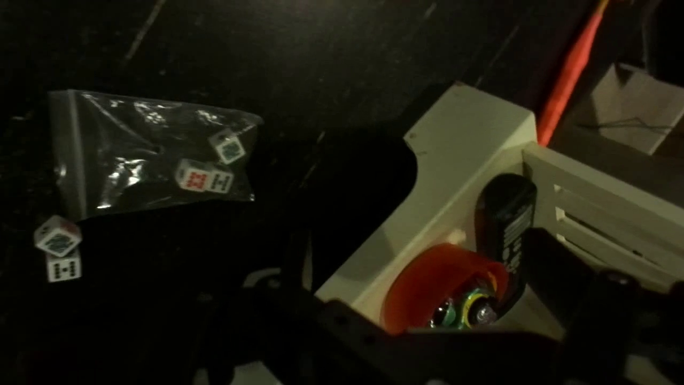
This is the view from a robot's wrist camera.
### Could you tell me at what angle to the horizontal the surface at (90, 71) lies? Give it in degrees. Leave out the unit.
0

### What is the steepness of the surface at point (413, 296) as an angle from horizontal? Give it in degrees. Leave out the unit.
89

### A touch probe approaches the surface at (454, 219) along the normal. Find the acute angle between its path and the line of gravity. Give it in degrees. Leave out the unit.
5

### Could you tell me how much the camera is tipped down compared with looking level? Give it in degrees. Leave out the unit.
42

